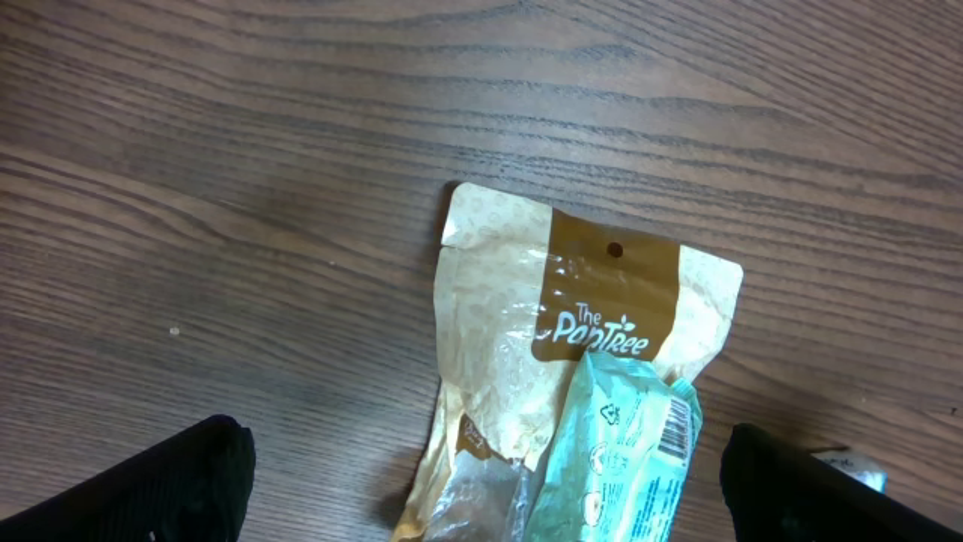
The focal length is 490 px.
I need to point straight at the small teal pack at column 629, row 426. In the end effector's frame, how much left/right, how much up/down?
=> Move 0.061 m right and 0.073 m down.
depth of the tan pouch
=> That's 0.201 m.
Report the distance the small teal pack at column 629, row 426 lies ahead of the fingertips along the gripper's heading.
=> I'd say 0.081 m.
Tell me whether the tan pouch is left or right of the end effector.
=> Right, as far as I can tell.
